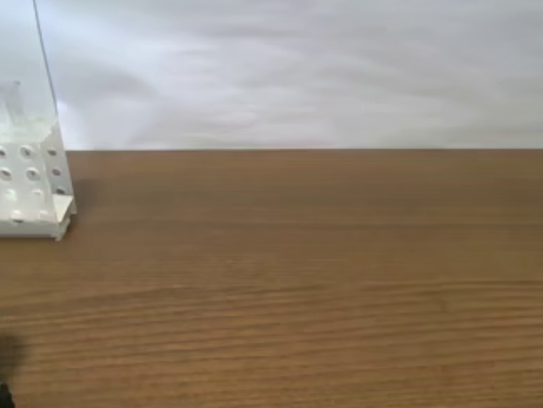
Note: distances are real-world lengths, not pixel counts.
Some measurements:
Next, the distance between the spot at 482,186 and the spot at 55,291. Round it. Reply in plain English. As the crow flies, the spot at 482,186 to the spot at 55,291 is 42 centimeters.
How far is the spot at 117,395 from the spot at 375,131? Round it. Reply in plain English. The spot at 375,131 lies at a distance from the spot at 117,395 of about 43 centimeters.
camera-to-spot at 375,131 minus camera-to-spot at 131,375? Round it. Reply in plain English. Measured from the camera, the spot at 375,131 sits behind the spot at 131,375 by 31 centimeters.
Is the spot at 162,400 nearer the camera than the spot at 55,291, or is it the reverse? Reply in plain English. In the comparison between the spot at 162,400 and the spot at 55,291, the closer to the camera is the spot at 162,400.
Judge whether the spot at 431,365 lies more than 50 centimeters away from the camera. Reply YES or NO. NO
